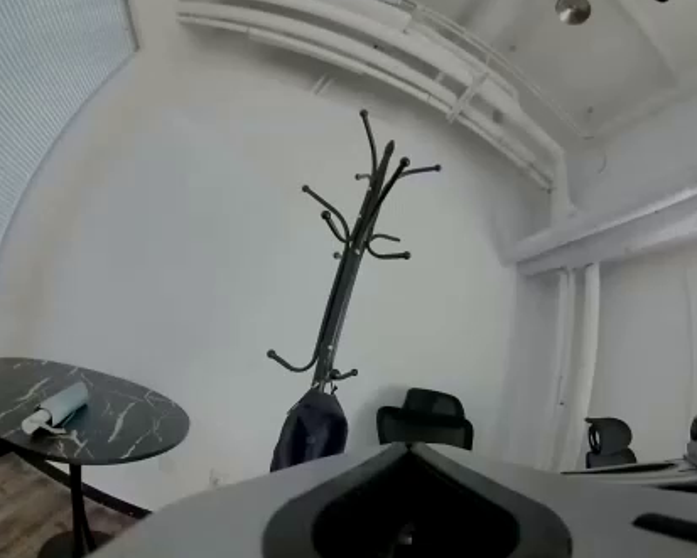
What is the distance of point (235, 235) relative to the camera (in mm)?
1275

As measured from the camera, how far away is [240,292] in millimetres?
1207

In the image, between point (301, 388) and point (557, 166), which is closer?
point (301, 388)

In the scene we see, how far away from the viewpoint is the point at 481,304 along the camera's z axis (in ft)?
4.875

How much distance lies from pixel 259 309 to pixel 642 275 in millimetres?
2172

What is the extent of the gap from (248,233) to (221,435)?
0.964 metres

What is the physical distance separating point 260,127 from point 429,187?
1.115 meters

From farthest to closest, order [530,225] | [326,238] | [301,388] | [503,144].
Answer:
[530,225], [503,144], [326,238], [301,388]

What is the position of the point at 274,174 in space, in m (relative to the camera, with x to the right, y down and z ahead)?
(-0.417, -0.577, 1.410)

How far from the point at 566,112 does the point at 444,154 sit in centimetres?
109.7

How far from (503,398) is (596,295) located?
2.964 feet

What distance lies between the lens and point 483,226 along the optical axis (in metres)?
1.655

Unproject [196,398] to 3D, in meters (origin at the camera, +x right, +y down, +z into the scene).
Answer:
(-0.710, 0.509, 1.035)

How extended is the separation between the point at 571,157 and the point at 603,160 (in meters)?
0.295

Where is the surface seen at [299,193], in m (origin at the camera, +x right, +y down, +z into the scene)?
(-0.272, -0.469, 1.410)

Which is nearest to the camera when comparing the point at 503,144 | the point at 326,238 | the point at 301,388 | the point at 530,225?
the point at 301,388

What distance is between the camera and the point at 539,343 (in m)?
1.389

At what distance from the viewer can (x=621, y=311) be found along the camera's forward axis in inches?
37.89

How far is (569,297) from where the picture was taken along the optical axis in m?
1.247

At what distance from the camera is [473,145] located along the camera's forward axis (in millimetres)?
1864

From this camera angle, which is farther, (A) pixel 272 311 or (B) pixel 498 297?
(B) pixel 498 297

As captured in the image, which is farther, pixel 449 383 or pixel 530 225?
pixel 530 225

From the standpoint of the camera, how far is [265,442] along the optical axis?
1.041m
